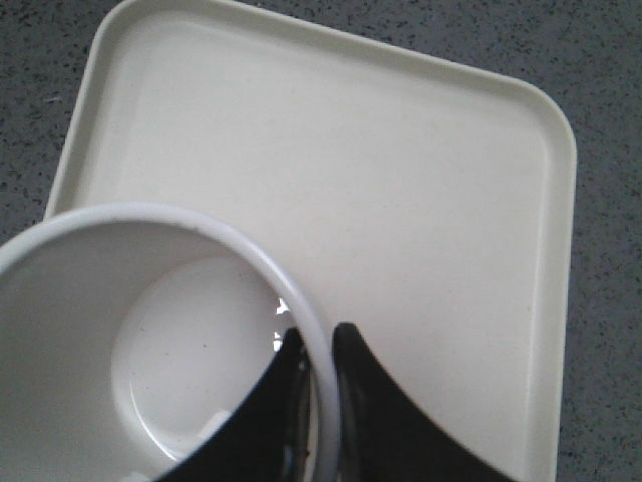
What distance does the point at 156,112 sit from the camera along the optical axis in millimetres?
212

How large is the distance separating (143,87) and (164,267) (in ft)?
0.303

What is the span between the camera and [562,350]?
0.723 feet

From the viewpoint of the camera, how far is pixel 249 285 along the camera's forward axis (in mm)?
173

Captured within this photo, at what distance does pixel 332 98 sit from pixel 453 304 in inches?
4.33

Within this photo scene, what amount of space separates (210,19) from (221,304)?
0.418 ft

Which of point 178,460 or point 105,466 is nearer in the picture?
point 105,466

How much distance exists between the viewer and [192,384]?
6.74 inches

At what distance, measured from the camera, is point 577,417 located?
234mm

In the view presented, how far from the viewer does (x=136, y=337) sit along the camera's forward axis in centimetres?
16.7

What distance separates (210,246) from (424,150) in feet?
0.411

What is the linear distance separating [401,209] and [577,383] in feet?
0.387

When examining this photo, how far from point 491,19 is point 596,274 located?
5.50 inches

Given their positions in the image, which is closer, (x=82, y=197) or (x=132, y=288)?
(x=132, y=288)

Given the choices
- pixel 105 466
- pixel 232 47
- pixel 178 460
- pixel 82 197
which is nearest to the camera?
pixel 105 466

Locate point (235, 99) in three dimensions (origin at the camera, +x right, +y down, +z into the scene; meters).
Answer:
(-0.037, -0.057, 0.220)

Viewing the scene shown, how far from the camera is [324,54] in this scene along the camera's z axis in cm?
22.9

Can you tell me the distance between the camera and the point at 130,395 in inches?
6.54

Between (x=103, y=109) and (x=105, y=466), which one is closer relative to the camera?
(x=105, y=466)

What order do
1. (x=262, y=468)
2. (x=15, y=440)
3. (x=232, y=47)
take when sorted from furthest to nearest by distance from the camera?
(x=232, y=47)
(x=15, y=440)
(x=262, y=468)

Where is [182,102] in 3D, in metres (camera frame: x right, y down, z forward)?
(-0.059, -0.055, 0.214)

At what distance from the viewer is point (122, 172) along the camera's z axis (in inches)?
8.08

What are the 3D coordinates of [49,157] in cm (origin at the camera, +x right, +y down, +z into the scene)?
(-10.8, -2.9, 20.1)
